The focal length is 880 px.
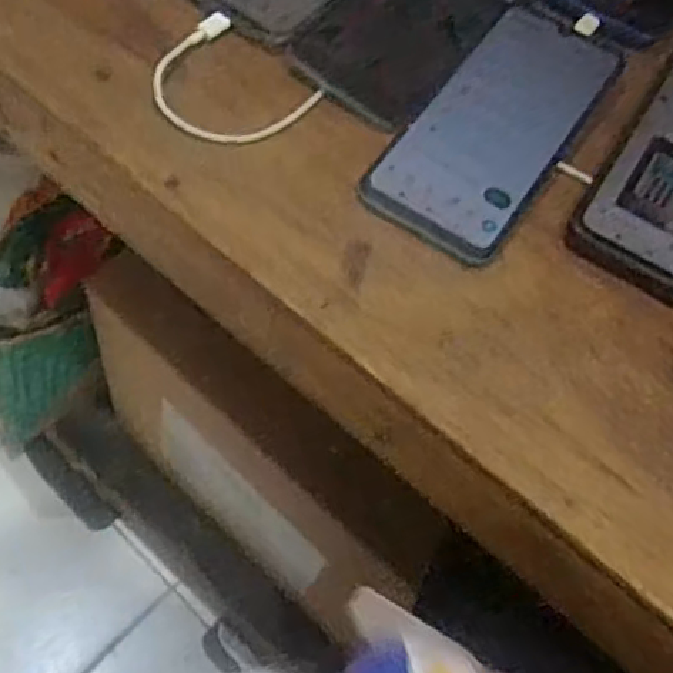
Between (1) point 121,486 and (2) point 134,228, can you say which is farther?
(1) point 121,486

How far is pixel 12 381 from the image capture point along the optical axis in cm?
86.7

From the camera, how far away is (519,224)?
44.1 cm

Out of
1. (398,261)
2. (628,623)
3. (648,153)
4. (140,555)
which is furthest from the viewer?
(140,555)

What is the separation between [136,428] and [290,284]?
0.580 meters

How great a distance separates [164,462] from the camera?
0.940 meters

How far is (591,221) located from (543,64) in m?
0.104

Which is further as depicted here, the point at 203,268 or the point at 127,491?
the point at 127,491

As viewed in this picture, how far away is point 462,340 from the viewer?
0.401 meters

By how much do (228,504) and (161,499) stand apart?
0.141 meters

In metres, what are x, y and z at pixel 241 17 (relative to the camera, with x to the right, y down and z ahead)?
(-0.054, -0.181, 0.486)

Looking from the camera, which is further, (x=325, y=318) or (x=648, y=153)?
(x=648, y=153)

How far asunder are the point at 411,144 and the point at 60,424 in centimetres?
71.7

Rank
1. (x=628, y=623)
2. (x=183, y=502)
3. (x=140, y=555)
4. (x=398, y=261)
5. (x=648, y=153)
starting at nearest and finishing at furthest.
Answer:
(x=628, y=623) < (x=398, y=261) < (x=648, y=153) < (x=183, y=502) < (x=140, y=555)

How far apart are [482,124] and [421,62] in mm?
55

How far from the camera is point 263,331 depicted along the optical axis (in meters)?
0.435

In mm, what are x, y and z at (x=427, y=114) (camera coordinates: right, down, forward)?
(47, -116, 456)

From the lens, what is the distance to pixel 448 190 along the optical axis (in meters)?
0.432

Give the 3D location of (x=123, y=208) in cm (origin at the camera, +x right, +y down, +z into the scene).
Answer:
(-11.4, -6.8, 45.8)

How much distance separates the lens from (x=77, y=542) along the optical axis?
1.079m

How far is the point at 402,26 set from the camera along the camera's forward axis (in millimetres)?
488

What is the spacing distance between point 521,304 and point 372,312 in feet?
0.228

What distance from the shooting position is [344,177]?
1.443 ft
